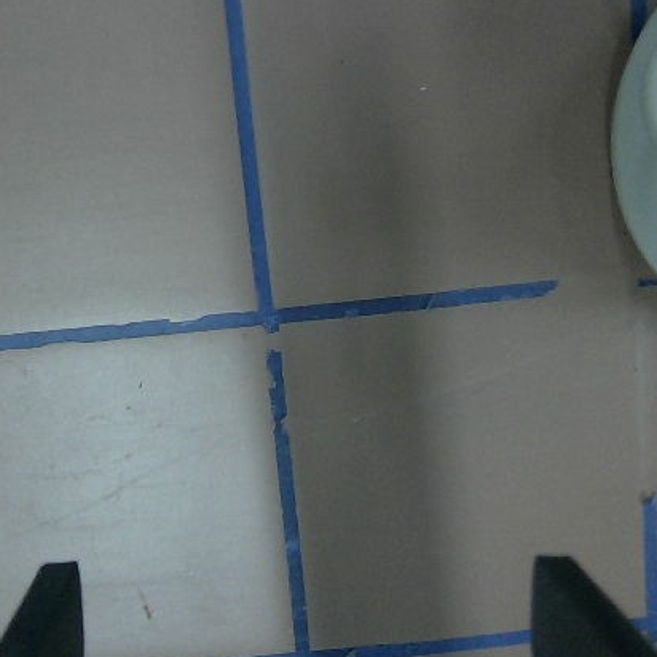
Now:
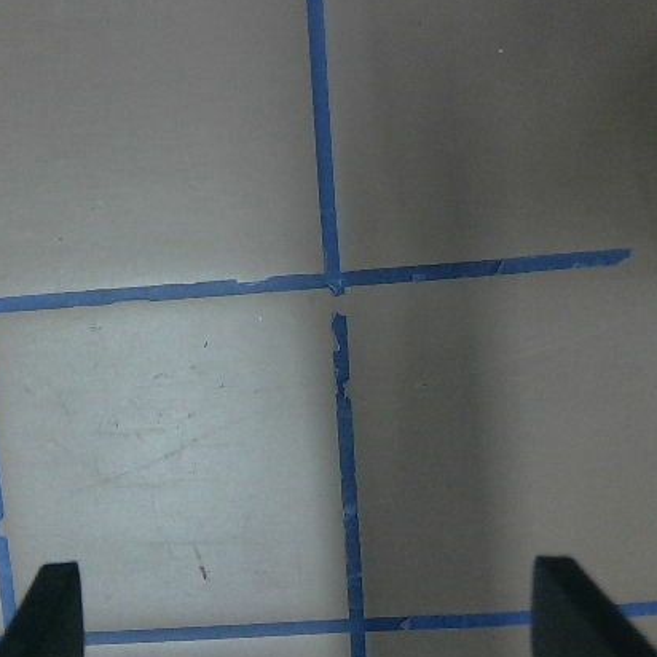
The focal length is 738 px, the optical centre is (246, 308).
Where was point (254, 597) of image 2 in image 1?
[198, 635]
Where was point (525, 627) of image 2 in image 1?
[467, 652]
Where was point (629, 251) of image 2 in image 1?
[555, 282]
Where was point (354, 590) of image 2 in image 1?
[298, 624]
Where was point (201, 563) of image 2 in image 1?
[145, 603]
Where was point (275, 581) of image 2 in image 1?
[218, 618]
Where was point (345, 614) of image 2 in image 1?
[291, 648]
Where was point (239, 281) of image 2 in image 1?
[172, 320]
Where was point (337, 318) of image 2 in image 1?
[272, 355]
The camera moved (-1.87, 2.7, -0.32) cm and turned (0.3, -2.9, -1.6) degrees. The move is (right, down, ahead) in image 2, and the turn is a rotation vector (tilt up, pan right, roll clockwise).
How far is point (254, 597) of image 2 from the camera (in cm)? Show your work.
In image 1: (198, 635)
Lens distortion: small
With the camera's turn undone = (198, 635) rotated by (-0.3, 2.9, 1.6) degrees = (226, 638)
Parallax in y = 638 − 597 = 41 px
Pixels from centre = 638 − 308 = 330 px
Depth = (focal length × move down − pixels from centre × move ahead) ÷ parallax = (738 × 2.7 − 330 × (-0.32)) ÷ 41 = (1992.6 − (-105.6)) ÷ 41 = 2098.2 ÷ 41 = 51.2 cm
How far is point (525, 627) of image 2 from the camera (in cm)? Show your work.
In image 1: (467, 652)
Lens distortion: small
With the camera's turn undone = (467, 652) rotated by (-0.3, 2.9, 1.6) degrees = (499, 669)
Parallax in y = 669 − 627 = 42 px
Pixels from centre = 669 − 308 = 361 px
Depth = (focal length × move down − pixels from centre × move ahead) ÷ parallax = (738 × 2.7 − 361 × (-0.32)) ÷ 42 = (1992.6 − (-115.52)) ÷ 42 = 2108.12 ÷ 42 = 50.2 cm
